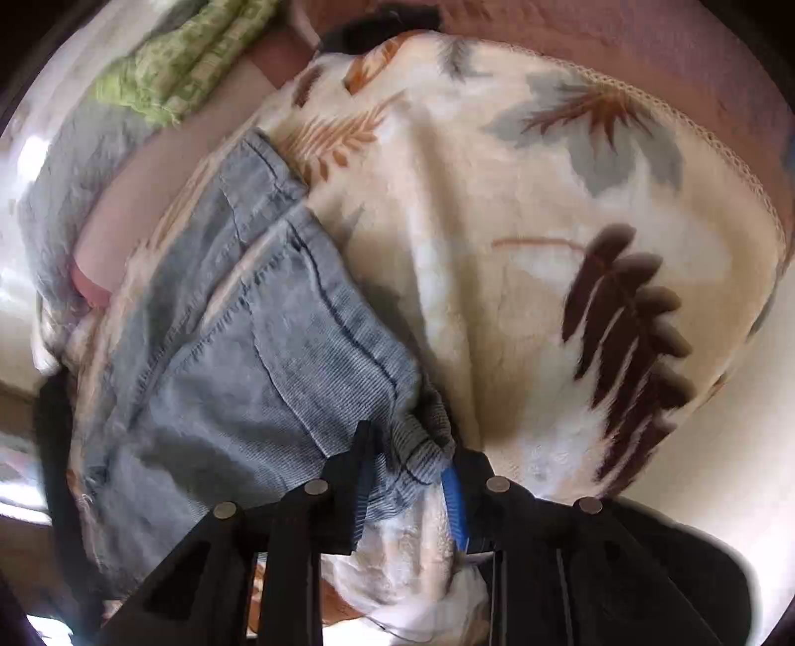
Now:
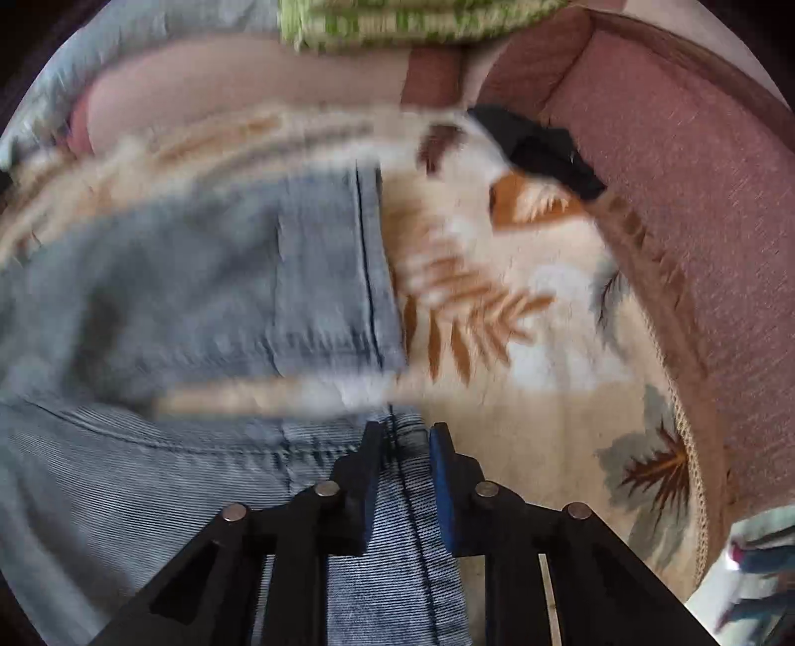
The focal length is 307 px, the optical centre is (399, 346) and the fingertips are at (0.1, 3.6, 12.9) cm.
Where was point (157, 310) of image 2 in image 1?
[187, 281]
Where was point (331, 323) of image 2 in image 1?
[259, 203]
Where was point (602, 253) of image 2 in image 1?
[442, 41]
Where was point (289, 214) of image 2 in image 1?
[227, 188]
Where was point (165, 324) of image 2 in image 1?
[192, 281]
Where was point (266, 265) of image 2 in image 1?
[227, 217]
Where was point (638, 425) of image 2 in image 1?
[526, 95]
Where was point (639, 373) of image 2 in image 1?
[513, 73]
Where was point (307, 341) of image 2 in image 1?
[250, 219]
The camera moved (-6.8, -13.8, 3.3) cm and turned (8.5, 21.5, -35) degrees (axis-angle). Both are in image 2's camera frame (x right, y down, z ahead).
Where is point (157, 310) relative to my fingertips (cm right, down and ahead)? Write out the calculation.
In image 1: (187, 281)
Lens distortion: too large to triangulate
Estimated depth ≈ 13.7 cm
Right of the camera ≈ -14.2 cm
Down from the camera ≈ -2.1 cm
From the fingertips = (right, down, depth) − fingertips = (-14.2, -2.1, 13.7) − (0.1, 3.6, 12.9) = (-14.3, -5.7, 0.8) cm
Is that point where the fingertips would close? no
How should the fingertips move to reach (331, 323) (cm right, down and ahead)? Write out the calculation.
In image 1: (259, 203)
Lens distortion: too large to triangulate
Estimated depth ≈ 15.3 cm
Right of the camera = (x − centre x) × depth ÷ focal length = (331 − 399) × 15.3 ÷ 307 = -3.4 cm
Down from the camera = (y − centre y) × depth ÷ focal length = (323 − 346) × 15.3 ÷ 307 = -1.1 cm
From the fingertips = (right, down, depth) − fingertips = (-3.4, -1.1, 15.3) − (0.1, 3.6, 12.9) = (-3.5, -4.7, 2.4) cm
Is that point where the fingertips would close? no
